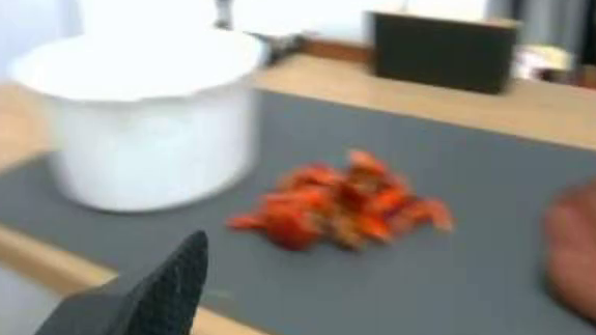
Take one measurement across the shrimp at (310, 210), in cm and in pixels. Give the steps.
True size ≈ 16.7 cm
Endpoints: (235, 228), (409, 188)
Size in pixels = √((409 − 235)² + (228 − 188)²) = 179 px
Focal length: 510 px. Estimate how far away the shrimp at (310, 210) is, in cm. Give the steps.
Distance from the camera = focal length × true size / size in pixels = 510 × 16.7 / 179 = 47.6 cm
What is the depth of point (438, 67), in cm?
79.5
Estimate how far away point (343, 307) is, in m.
0.369
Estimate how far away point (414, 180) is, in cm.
53.4
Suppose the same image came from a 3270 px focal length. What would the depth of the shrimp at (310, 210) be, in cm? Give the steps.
Distance from the camera = focal length × true size / size in pixels = 3270 × 16.7 / 179 = 305.1 cm
